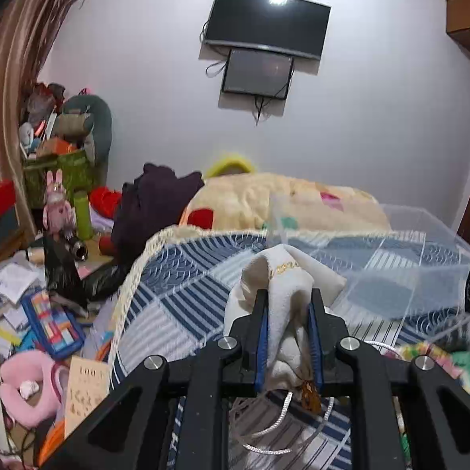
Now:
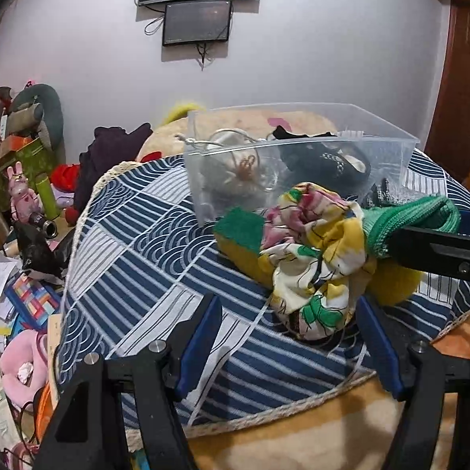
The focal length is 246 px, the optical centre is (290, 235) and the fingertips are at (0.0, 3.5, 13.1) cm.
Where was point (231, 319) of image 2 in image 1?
[320, 439]
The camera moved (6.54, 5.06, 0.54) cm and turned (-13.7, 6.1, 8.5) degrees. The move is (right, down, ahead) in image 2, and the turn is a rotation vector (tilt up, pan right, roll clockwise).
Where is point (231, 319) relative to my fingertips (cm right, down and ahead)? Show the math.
Same point in image 1: (320, 439)
Lens distortion: too large to triangulate
Depth by eye ≈ 15.8 cm
Right of the camera ≈ -4.0 cm
Down from the camera ≈ 5.8 cm
From the fingertips = (right, down, depth) − fingertips = (-4.0, 5.8, 15.8) − (0.0, 3.5, 13.1) = (-4.0, 2.3, 2.7) cm
If I closed now, would that point be between the fingertips? no
